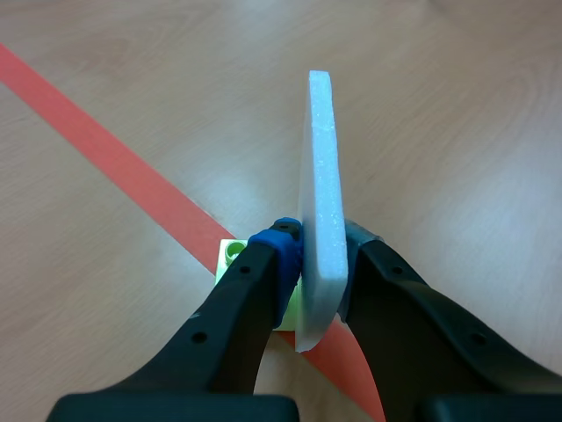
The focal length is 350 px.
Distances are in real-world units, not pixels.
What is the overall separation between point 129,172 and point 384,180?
0.14 meters

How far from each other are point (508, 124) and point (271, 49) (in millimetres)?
166

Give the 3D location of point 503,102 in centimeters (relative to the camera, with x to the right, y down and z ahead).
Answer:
(14.7, -7.8, 22.9)

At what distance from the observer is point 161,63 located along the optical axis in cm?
23.1

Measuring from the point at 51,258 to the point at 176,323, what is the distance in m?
0.07

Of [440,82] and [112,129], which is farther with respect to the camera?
[440,82]

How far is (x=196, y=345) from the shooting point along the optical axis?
0.07 meters

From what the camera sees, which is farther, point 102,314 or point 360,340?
point 102,314

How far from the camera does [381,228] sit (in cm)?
16.9

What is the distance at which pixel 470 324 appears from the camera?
0.07 metres

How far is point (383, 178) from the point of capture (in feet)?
0.61

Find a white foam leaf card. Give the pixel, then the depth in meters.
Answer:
[320,168], 0.092 meters

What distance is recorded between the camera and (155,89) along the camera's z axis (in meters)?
0.22

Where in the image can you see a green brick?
(229,255)

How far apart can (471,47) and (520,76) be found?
4.3 cm

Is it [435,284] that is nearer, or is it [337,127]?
[435,284]

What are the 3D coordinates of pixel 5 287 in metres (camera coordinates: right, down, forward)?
(-0.117, 0.029, 0.143)

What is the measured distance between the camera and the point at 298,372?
13.2 cm

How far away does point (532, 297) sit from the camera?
6.04 inches
